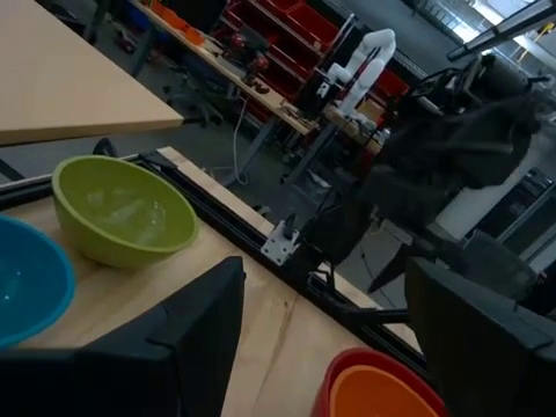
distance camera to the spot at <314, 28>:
4465 mm.
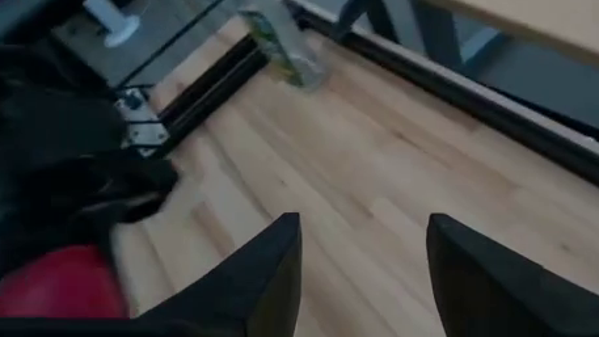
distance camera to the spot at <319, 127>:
575 mm.
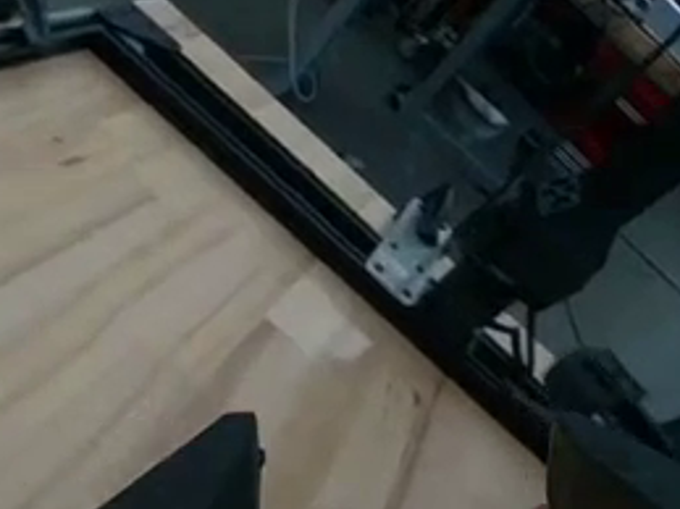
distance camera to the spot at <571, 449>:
98 mm.
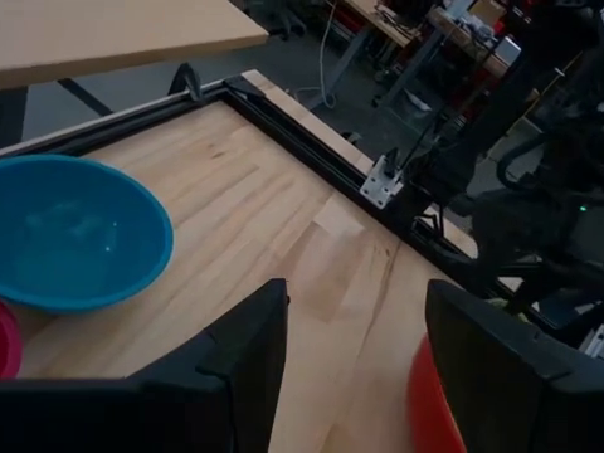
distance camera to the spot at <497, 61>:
2485 mm.
